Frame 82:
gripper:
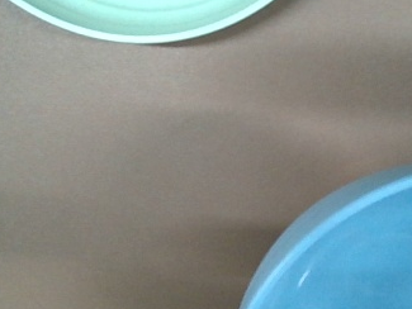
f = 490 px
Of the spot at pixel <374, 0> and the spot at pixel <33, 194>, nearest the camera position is the spot at pixel <374, 0>.
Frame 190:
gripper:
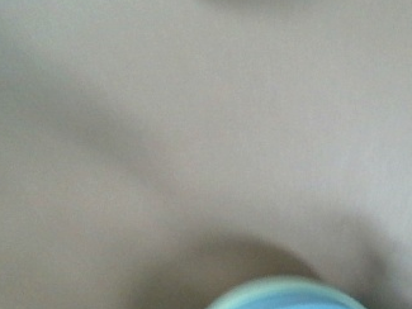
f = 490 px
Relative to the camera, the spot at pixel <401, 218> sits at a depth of 0.32 m.
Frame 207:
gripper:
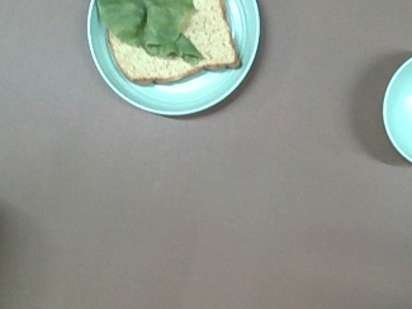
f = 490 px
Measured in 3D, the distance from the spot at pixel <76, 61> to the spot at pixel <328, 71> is 0.30 m.
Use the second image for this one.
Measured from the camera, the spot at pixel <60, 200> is 0.31 m away.
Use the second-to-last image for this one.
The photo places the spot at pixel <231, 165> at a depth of 0.31 m.
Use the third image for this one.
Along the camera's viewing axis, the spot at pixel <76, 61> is 0.63 m out.
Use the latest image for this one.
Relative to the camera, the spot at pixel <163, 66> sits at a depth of 0.59 m.
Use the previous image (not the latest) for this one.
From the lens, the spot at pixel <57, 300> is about 0.31 m away.
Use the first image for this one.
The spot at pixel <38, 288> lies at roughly 0.29 m from the camera.
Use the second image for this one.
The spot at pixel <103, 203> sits 0.31 m from the camera.
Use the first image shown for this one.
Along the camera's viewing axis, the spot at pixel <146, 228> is 0.27 m out.
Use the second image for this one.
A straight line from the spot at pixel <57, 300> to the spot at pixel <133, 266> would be 0.05 m long.
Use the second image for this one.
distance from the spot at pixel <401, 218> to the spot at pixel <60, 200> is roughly 0.22 m
